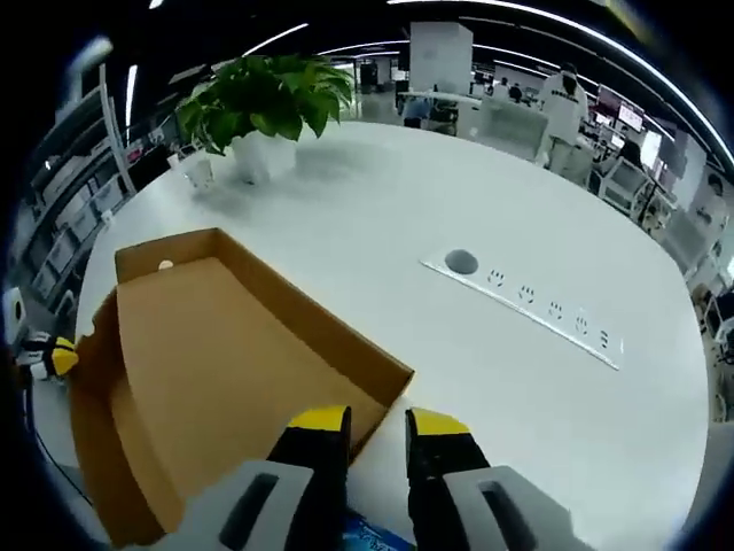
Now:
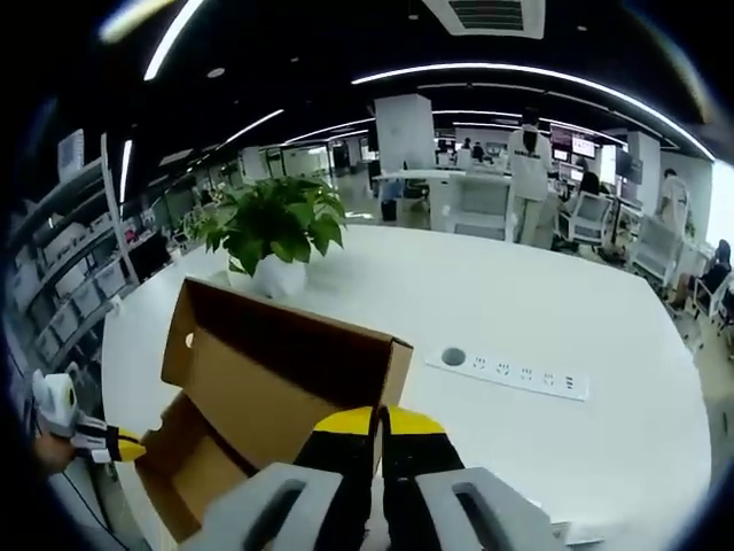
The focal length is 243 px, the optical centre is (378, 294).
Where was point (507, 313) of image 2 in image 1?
[535, 231]
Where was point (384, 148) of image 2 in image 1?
[415, 70]
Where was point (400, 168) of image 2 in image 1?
[430, 88]
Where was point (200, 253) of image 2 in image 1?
[199, 156]
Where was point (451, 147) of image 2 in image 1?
[488, 82]
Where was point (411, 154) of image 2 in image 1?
[443, 80]
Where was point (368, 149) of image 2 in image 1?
[398, 69]
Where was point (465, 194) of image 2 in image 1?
[495, 122]
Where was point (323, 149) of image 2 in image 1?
[350, 66]
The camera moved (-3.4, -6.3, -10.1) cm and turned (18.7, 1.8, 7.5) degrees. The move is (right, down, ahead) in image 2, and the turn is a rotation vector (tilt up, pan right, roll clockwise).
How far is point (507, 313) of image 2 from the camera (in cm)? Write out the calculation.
Same point in image 1: (535, 231)
Lens distortion: too large to triangulate
Estimated depth ≈ 45.5 cm
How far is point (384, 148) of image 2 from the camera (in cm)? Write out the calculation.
Same point in image 1: (415, 70)
Lens distortion: too large to triangulate
Estimated depth ≈ 456.1 cm
